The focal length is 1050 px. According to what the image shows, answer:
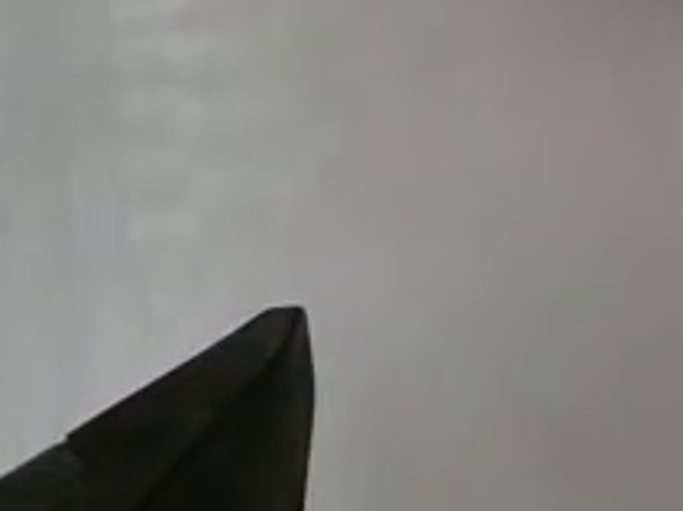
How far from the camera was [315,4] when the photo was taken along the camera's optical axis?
0.436m

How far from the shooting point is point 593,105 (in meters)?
0.425

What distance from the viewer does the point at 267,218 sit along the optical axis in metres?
0.419

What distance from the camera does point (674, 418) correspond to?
0.395 metres

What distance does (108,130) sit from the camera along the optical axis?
0.428m

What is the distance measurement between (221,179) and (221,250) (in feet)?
0.095

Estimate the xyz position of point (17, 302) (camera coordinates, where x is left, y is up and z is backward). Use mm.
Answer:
(121, -17, -414)

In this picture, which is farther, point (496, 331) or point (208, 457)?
point (496, 331)

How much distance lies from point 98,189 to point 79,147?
0.064ft

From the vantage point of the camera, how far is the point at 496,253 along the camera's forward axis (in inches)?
16.21

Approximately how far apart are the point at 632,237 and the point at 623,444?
0.267ft

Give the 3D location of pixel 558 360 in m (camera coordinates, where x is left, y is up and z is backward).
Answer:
(-0.084, -0.040, -0.401)

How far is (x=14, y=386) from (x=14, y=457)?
0.085ft

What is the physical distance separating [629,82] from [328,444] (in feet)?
0.628

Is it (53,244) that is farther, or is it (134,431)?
(53,244)

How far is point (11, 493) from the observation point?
7.2cm

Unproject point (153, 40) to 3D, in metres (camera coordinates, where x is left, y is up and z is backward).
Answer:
(0.076, 0.089, -0.435)

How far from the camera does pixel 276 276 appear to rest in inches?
16.27

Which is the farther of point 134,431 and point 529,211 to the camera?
point 529,211

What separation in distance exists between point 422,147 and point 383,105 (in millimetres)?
24

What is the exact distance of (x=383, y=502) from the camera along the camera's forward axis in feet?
1.289
